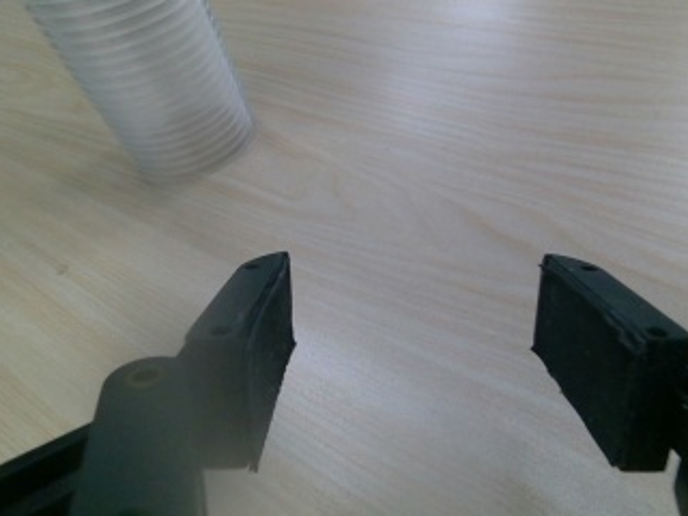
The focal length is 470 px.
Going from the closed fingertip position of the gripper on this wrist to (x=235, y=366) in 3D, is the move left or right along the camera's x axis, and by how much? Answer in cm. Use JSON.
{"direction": "left", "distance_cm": 3.2}

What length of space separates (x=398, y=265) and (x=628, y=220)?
92 millimetres

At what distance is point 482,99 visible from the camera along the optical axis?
0.791 ft

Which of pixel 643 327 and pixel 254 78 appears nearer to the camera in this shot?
pixel 643 327

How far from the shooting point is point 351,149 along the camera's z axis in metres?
0.236

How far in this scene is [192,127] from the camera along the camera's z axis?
23.3 centimetres

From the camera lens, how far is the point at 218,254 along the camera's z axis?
0.686 ft

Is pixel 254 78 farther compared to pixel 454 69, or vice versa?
pixel 254 78

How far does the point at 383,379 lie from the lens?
0.157 metres

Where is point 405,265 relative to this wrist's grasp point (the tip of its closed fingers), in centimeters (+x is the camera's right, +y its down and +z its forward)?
(0.9, -0.3, 7.3)

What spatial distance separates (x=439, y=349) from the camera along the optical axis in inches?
6.28

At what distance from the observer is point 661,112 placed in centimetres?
20.9

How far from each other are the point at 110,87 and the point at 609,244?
0.727 ft

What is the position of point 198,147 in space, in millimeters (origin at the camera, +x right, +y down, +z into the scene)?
(-73, -56, 241)

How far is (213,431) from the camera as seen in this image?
77 millimetres

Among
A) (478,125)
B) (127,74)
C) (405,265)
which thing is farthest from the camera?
(478,125)

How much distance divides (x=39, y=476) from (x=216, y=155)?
7.96 inches

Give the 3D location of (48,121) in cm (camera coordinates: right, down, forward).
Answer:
(-19.3, -8.9, 31.6)

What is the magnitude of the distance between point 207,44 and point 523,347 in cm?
19.2

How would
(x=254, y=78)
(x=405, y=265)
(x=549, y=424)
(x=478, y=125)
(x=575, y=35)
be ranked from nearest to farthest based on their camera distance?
(x=549, y=424) < (x=405, y=265) < (x=478, y=125) < (x=575, y=35) < (x=254, y=78)

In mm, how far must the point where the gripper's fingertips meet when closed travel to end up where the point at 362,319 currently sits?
65

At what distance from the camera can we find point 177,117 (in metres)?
0.226

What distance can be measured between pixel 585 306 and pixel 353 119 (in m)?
0.194

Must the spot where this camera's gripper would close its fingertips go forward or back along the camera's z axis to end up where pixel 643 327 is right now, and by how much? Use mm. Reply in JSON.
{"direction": "back", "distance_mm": 42}

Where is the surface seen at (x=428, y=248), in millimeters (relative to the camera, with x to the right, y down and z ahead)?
(35, -4, 188)

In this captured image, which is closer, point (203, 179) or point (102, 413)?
point (102, 413)

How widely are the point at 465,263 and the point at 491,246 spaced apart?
0.013 m
